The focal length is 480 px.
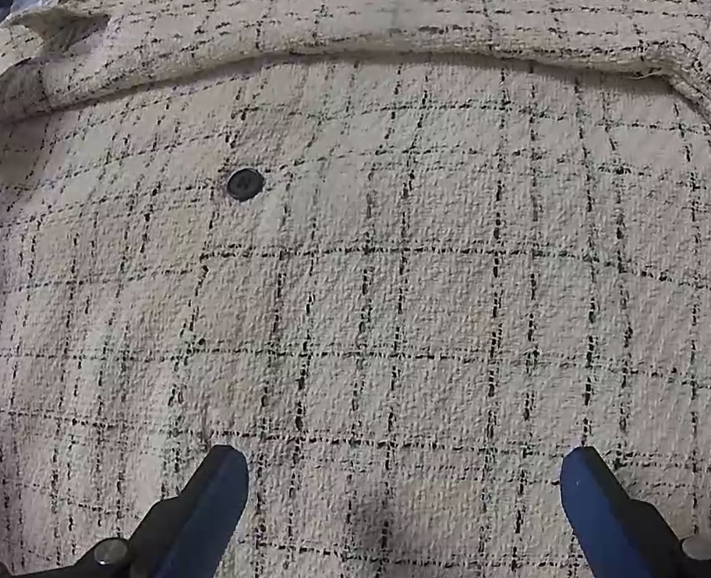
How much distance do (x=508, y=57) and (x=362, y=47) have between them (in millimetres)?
68

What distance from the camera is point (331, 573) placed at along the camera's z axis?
0.147 meters

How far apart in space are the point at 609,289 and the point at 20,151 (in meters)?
0.349

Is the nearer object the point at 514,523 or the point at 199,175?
the point at 514,523

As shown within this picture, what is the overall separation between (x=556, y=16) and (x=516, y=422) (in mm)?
185

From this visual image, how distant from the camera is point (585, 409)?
14.4 cm

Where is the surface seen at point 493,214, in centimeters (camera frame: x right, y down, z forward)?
(4.9, -2.8, 16.8)

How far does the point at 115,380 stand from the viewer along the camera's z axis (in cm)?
19.3

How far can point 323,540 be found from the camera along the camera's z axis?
151 millimetres

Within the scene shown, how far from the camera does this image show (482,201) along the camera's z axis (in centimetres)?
17.0

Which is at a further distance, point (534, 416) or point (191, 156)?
point (191, 156)

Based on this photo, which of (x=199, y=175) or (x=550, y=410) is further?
(x=199, y=175)

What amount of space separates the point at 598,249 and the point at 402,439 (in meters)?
0.097

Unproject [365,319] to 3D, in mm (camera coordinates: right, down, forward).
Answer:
(3, 11, 170)

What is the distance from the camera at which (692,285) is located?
0.481ft

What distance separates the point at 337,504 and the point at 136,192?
172 millimetres

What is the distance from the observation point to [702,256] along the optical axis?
14.8 cm

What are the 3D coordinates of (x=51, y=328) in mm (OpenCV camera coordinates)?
(-158, 16, 212)

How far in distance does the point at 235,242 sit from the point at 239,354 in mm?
46

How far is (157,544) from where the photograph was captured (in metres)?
0.076

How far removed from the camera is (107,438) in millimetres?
189
